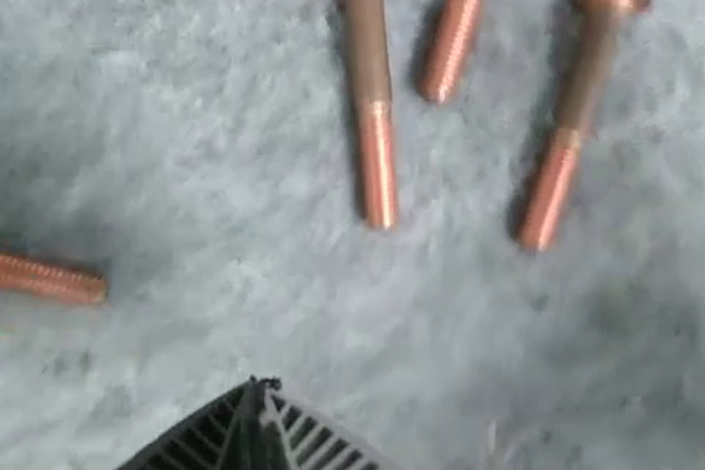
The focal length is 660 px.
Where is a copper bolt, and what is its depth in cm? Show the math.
Location: (456, 31)
Edge pixels: (439, 18), (477, 30)
Span in pixels = √((477 - 439)² + (30 - 18)²) = 40 px
Physical span ≈ 1.0 cm
Depth = focal length · physical span / span in pixels = 660 · 1.0 / 40 = 16.5 cm
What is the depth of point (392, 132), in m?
0.174
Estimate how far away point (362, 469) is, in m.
0.102
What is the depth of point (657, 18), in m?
0.183
